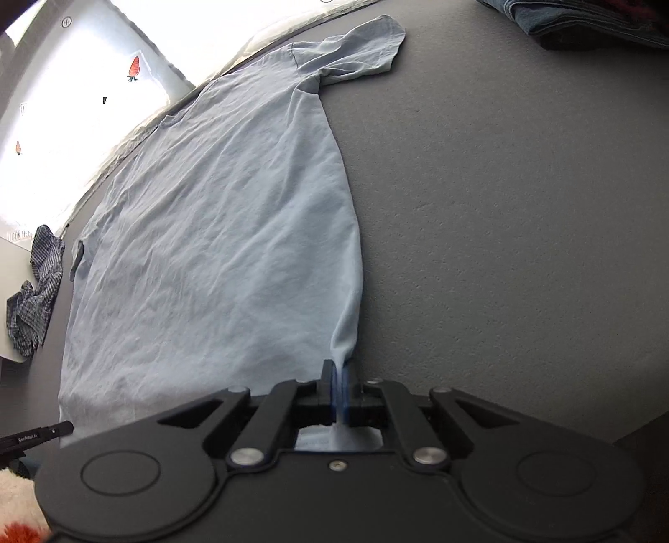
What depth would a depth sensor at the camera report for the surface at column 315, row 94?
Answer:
The surface at column 315, row 94 sits about 0.307 m away.
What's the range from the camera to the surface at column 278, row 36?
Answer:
The depth is 0.486 m.
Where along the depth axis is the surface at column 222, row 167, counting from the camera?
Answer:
About 0.331 m.
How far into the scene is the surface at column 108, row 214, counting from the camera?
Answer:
0.478 m from the camera.
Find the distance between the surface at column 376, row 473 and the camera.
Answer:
About 0.051 m.
